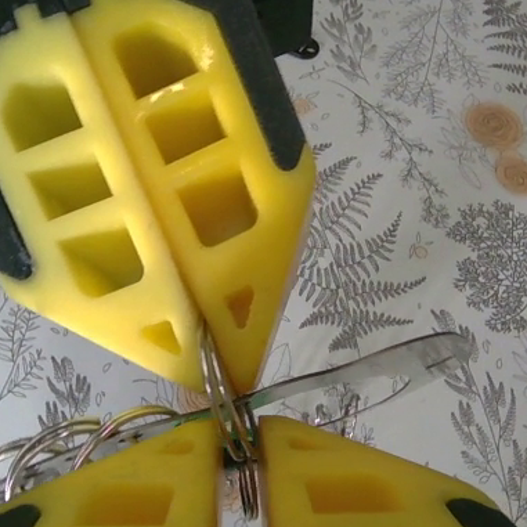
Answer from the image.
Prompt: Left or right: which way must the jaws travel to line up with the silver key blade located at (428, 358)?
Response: I'd say right.

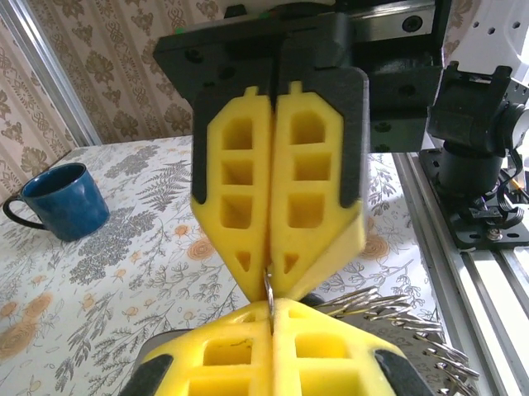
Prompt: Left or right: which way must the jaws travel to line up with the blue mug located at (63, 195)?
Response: I'd say left.

